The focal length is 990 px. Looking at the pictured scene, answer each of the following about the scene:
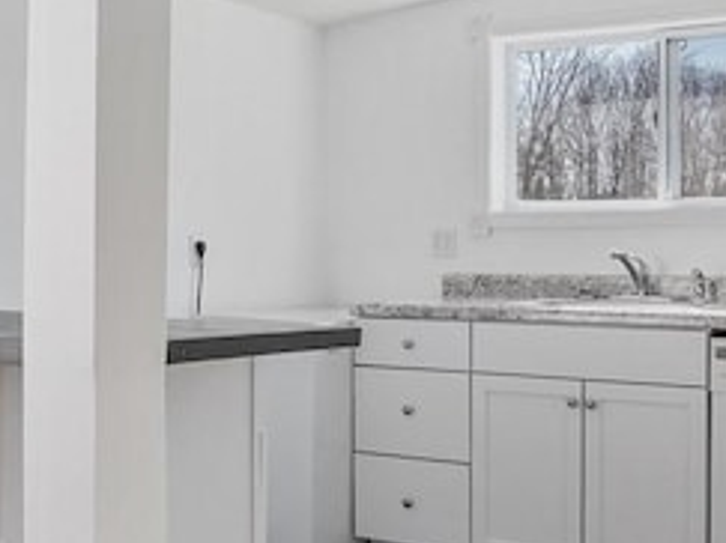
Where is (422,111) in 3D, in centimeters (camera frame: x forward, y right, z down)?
(409, 26, -66)

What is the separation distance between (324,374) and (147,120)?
2.16 metres

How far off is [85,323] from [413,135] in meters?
2.89

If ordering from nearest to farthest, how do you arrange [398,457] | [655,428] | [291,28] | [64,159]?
1. [64,159]
2. [655,428]
3. [398,457]
4. [291,28]

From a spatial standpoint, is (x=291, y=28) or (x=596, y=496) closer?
(x=596, y=496)

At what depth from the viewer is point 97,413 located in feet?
4.47

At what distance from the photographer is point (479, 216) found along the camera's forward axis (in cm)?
393

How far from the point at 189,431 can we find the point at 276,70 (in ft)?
8.17

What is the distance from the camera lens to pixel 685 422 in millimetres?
2800

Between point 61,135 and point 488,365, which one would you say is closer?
point 61,135

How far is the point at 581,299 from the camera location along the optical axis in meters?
3.59

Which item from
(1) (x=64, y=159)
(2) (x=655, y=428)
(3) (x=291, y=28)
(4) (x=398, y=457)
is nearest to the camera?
(1) (x=64, y=159)

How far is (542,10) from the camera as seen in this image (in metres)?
3.79

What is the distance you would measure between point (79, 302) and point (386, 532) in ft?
7.52

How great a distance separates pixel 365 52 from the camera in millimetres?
4259

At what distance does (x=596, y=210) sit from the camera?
3.72 meters

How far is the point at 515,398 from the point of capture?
10.3 ft

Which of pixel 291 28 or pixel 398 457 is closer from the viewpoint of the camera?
pixel 398 457

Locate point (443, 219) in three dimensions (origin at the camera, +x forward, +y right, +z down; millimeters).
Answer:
(4040, 344, -213)

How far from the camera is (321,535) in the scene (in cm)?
342

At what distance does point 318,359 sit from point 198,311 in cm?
57

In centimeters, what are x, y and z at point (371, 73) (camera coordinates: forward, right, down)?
(424, 6, -84)

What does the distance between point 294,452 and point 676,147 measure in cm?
177
